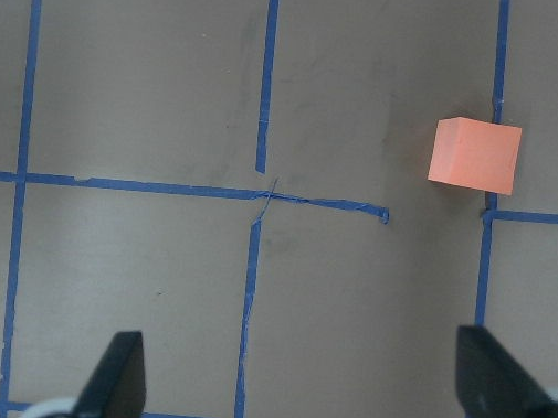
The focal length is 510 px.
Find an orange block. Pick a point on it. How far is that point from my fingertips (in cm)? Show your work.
Where the fingertips would meet: at (296, 340), depth ≈ 16.0 cm
Orange block: at (473, 151), depth ≈ 46.3 cm
Ahead = object depth - fingertip depth = 46.3 - 16.0 = 30.3 cm
Right of the fingertips ≈ 18.3 cm
Down from the fingertips ≈ -6.2 cm
Total distance = √(ahead² + right² + down²) = √(30.3² + 18.3² + (-6.2)²) = 35.9 cm
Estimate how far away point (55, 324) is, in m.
0.525
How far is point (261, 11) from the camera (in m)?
0.523
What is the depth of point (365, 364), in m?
0.524
